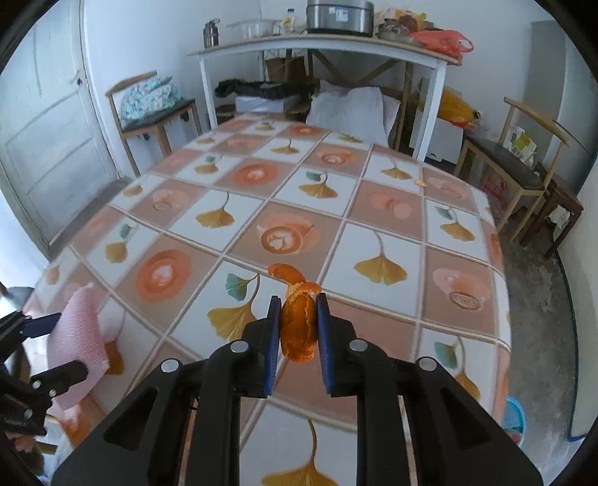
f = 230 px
Question: how much further back is the spot at pixel 165,182 compared to the spot at pixel 250,311
Answer in a sentence.
Answer: The front-to-back separation from the spot at pixel 250,311 back to the spot at pixel 165,182 is 14.1 centimeters.

Question: Range to the spot at pixel 294,181? Answer in a sentence.
Answer: The spot at pixel 294,181 lies at roughly 31.6 centimeters from the camera.

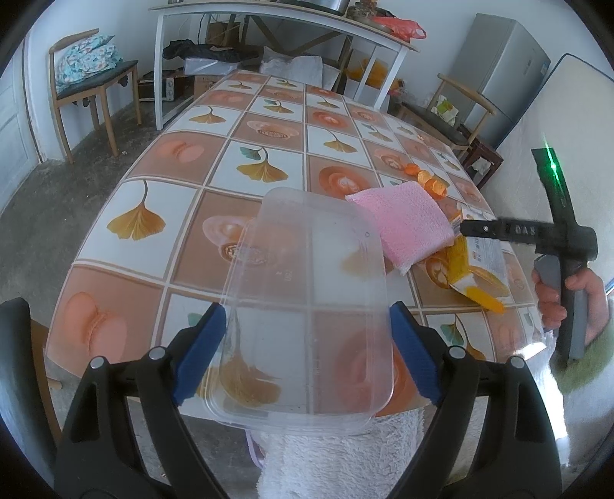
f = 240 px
Question: how much further back is the spot at pixel 215,85 compared to the spot at pixel 454,338
Answer in a sentence.
Answer: The front-to-back separation from the spot at pixel 454,338 back to the spot at pixel 215,85 is 21.9 centimeters.

Question: Range to the spot at pixel 365,154? Answer in a sentence.
Answer: The spot at pixel 365,154 lies at roughly 32.8 centimeters from the camera.

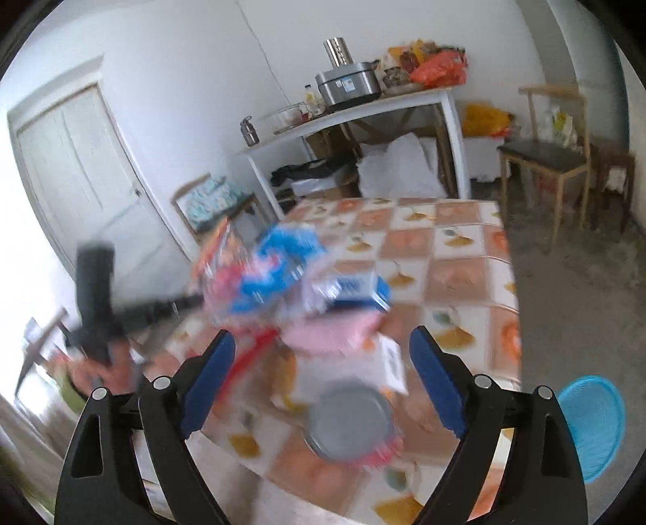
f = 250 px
Question: how much further back is the white side table @ 389,105 compared to the red can @ 351,428
Answer in a sentence.
Answer: The front-to-back separation from the red can @ 351,428 back to the white side table @ 389,105 is 65.4 centimeters.

Question: Range to the lifted wrappers @ 266,266? Answer in a sentence.
Answer: The lifted wrappers @ 266,266 lie at roughly 27.8 centimeters from the camera.

